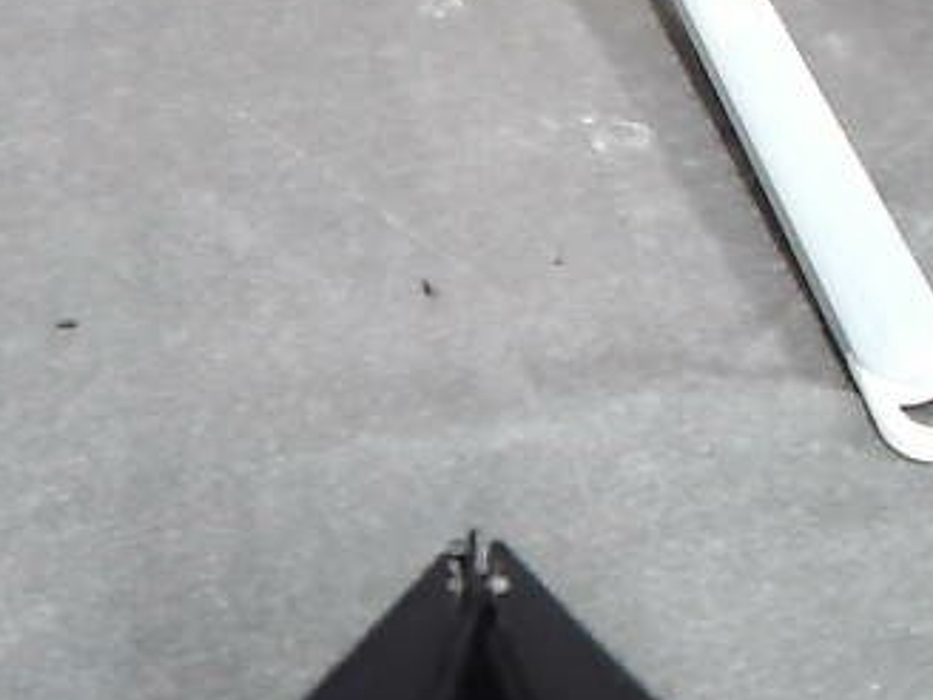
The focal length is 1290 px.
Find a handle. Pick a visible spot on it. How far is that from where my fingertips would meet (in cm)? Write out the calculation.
Where the fingertips would meet: pixel (476, 587), depth ≈ 13.3 cm
Handle: pixel (905, 359), depth ≈ 23.6 cm
Ahead = object depth - fingertip depth = 23.6 - 13.3 = 10.3 cm
Right of the fingertips ≈ 7.8 cm
Down from the fingertips ≈ -2.1 cm
Distance = √(ahead² + right² + down²) = √(10.3² + 7.8² + (-2.1)²) = 13.1 cm
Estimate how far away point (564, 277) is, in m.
0.268
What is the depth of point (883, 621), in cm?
20.8
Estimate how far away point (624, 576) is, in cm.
21.5
